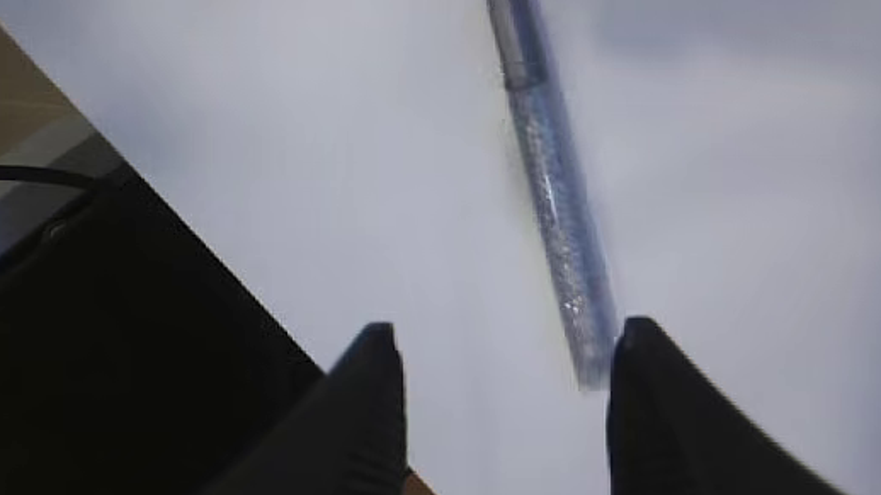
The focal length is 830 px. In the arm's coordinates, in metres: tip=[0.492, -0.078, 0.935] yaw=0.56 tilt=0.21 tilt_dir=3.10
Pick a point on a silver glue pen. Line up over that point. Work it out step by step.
Silver glue pen: at (579, 276)
Spot straight below the gripper: (569, 112)
Error right in the image ≈ 0.005 m
Error up in the image ≈ -0.047 m
Image right, in the arm's axes = (cos(yaw), sin(yaw)) = (cos(0.56), sin(0.56)) = (0.847, 0.531)
Image up, in the arm's axes = (-sin(yaw), cos(yaw)) = (-0.531, 0.847)
Move = error right × image right + error up × image up = 0.005 × (0.847, 0.531) + (-0.047) × (-0.531, 0.847) = (0.029, -0.037) m
Target = tip + move = (0.492, -0.078) + (0.029, -0.037) = (0.521, -0.115) m
Distance to move = √(0.029² + (-0.037)²) = 0.047 m
Lined up before the move (within 0.02 m)? 0.047 ≥ 0.02, so no
